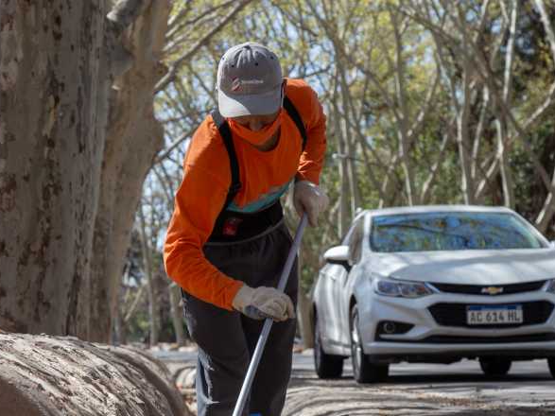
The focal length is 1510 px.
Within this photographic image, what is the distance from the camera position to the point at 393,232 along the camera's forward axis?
45.2ft

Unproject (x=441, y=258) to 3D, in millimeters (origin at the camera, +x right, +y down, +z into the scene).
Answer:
(1405, 435, 12996)

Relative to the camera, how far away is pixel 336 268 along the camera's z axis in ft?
48.6

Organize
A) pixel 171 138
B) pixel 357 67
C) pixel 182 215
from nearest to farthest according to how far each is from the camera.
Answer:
pixel 182 215
pixel 357 67
pixel 171 138

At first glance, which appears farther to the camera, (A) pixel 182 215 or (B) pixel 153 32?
(B) pixel 153 32

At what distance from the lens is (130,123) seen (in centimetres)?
1651

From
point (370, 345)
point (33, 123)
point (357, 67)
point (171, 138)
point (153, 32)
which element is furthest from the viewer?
point (171, 138)

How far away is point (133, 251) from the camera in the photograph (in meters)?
72.9

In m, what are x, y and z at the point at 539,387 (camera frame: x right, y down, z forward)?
(2.13, 1.46, 12.32)

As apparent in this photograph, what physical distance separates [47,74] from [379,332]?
16.1 ft

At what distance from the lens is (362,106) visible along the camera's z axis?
119ft

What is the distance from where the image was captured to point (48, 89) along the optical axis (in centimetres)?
852

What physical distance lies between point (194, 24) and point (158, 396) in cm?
1903

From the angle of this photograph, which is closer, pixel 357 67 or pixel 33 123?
pixel 33 123

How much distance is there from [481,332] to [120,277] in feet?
20.1

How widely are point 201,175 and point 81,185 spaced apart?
4.03m

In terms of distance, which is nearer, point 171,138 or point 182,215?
point 182,215

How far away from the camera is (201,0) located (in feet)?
87.9

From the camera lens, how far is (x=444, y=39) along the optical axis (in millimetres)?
28298

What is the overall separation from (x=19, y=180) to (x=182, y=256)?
364 cm

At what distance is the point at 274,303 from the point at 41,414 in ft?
3.28

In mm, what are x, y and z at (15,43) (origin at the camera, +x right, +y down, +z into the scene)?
(-1475, -930, 8468)

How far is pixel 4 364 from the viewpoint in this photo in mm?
4331
